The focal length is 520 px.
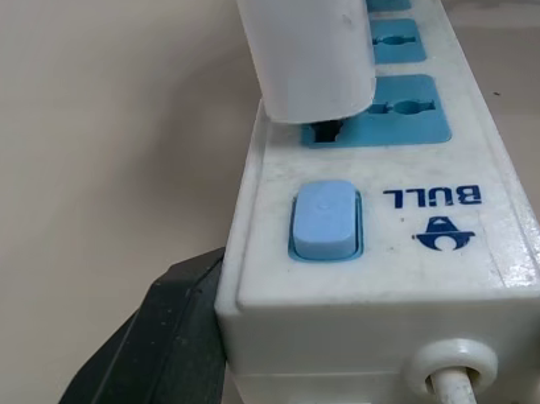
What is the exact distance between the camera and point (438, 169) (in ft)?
0.334

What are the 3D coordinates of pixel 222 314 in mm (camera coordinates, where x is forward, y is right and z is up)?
(83, -7, -18)

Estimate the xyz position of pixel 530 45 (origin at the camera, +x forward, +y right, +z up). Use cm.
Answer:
(21.6, 11.2, 6.8)

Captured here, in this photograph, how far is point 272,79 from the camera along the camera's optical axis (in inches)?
3.91

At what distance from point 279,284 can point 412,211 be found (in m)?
0.029

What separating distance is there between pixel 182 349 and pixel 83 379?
0.012 meters

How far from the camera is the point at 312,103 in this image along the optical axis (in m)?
0.102

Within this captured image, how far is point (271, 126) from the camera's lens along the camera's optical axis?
124 millimetres

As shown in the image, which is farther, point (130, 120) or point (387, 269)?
point (130, 120)

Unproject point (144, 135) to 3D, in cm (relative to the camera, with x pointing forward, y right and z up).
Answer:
(19.0, -4.3, 2.3)

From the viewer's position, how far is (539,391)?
0.095m

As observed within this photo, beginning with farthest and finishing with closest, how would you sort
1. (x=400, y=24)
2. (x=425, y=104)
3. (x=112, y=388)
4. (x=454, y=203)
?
(x=400, y=24)
(x=425, y=104)
(x=454, y=203)
(x=112, y=388)

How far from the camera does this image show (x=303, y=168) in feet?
0.353

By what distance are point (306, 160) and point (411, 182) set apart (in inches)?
0.89

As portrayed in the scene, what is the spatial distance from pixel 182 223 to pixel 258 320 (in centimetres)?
7.2

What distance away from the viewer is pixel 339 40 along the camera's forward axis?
0.093m

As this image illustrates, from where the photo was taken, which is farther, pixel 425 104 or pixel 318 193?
pixel 425 104

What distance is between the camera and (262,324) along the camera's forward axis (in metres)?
0.083

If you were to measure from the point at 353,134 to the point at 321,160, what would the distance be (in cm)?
1.2

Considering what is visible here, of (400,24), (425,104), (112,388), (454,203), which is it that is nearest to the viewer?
(112,388)

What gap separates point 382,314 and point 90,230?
0.099 meters

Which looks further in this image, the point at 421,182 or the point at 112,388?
the point at 421,182

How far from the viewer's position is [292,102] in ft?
0.335
